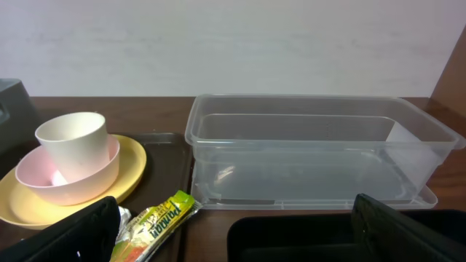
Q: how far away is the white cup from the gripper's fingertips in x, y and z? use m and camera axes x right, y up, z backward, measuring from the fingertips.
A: (-0.177, 0.008, -0.188)
